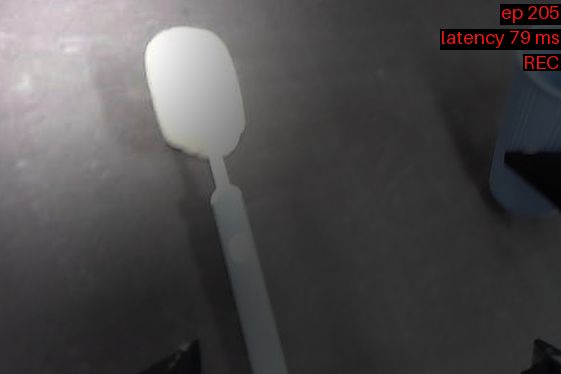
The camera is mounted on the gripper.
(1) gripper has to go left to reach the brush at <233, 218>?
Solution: yes
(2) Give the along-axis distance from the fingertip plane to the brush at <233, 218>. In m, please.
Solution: approximately 0.22 metres
